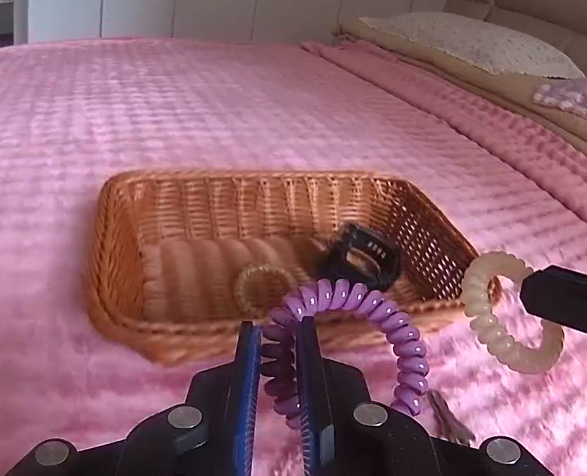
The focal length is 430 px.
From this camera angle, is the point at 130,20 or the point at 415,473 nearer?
the point at 415,473

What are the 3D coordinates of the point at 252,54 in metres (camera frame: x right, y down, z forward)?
(-0.117, -0.535, 1.166)

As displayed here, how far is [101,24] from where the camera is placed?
168.9 centimetres

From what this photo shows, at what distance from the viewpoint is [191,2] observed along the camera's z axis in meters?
1.808

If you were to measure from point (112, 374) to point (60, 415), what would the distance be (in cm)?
4.6

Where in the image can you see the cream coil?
(510, 318)

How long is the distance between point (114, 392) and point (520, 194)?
64.6 centimetres

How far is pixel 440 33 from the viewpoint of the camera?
1218mm

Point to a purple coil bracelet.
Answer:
[370, 311]

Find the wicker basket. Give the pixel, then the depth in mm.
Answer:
(119, 255), 282 mm

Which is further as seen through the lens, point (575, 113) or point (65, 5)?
point (65, 5)

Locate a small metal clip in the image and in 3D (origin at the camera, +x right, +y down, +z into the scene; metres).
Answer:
[447,412], at (0.108, 0.122, 0.270)

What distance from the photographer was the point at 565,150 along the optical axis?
0.780m

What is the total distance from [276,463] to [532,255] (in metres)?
0.411

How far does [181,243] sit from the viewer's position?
1.208 ft

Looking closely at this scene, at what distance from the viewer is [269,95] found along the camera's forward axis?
0.809 metres

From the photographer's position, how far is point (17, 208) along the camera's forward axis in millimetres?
368

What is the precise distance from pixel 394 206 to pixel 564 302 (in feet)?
0.939

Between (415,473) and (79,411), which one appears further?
(79,411)

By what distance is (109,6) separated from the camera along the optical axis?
5.428 feet

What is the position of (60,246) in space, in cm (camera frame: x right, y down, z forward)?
(-20.4, 0.8, 33.8)
